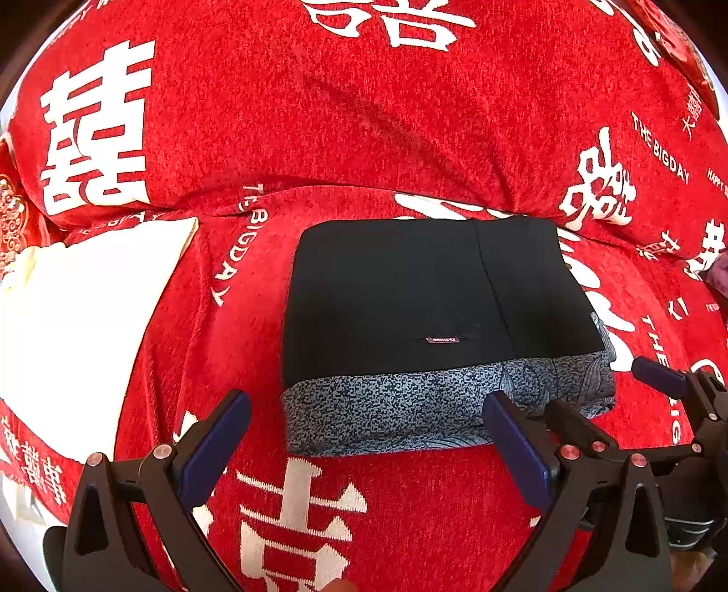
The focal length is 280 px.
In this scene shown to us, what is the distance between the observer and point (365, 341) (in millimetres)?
173

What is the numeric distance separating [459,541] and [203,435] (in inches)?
7.39

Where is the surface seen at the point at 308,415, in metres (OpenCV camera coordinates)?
(-0.031, 0.058, 0.145)

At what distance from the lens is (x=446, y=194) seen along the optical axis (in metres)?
0.362

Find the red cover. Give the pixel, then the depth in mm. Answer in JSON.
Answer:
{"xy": [409, 114], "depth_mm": 272}

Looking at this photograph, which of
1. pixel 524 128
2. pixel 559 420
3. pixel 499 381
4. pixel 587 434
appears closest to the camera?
pixel 587 434

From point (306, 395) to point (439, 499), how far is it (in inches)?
4.91

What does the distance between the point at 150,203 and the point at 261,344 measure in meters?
0.332

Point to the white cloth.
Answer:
[78, 328]

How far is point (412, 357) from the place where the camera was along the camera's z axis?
0.538 feet

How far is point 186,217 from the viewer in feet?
1.191

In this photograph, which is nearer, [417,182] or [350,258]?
[350,258]

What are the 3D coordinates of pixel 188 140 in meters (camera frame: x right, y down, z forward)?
(-0.243, -0.233, 0.276)

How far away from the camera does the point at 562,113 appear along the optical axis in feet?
0.815

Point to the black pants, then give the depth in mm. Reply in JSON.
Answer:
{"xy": [400, 296], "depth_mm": 200}

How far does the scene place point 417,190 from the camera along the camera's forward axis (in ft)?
1.170

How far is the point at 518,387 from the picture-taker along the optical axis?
15.6 centimetres

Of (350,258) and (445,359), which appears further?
(350,258)

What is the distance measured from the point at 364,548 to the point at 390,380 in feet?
0.422

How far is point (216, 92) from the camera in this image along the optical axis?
24.4 cm
